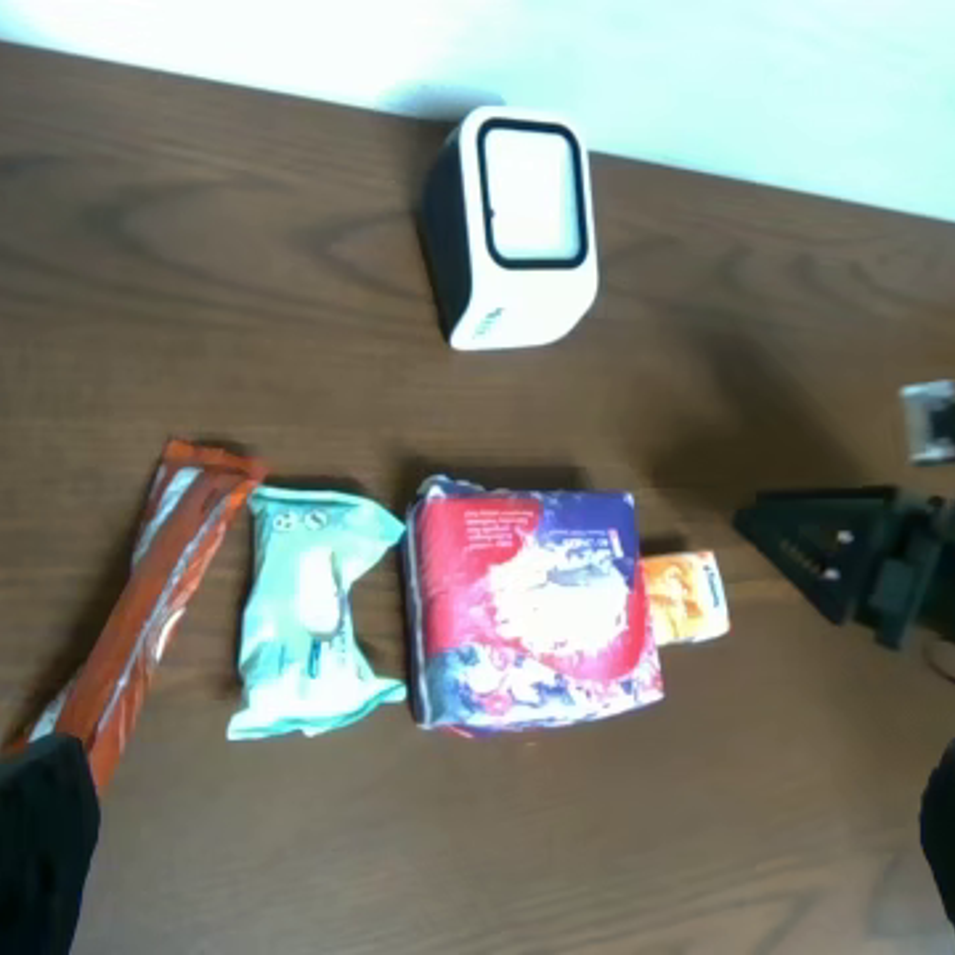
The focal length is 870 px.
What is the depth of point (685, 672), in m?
0.55
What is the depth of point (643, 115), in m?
0.62
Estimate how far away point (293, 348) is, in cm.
48.1
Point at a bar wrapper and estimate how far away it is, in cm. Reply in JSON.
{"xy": [534, 648], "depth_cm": 43.0}
